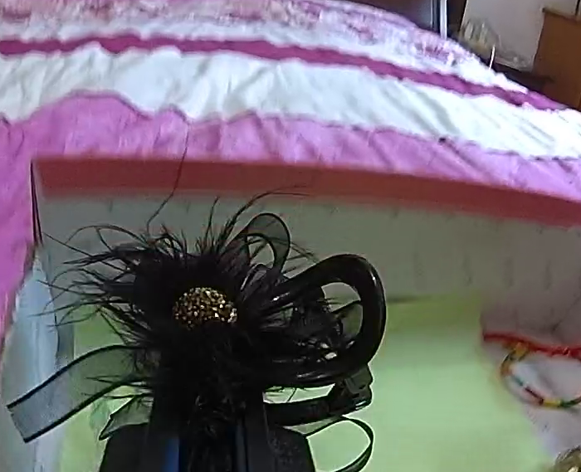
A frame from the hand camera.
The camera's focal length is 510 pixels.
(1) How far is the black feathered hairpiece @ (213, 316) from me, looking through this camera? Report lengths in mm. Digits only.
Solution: 114
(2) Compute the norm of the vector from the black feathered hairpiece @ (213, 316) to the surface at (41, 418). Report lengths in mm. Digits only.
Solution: 58
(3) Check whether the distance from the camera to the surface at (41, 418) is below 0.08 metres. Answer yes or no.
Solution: No
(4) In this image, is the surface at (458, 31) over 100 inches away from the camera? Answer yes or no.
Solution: No
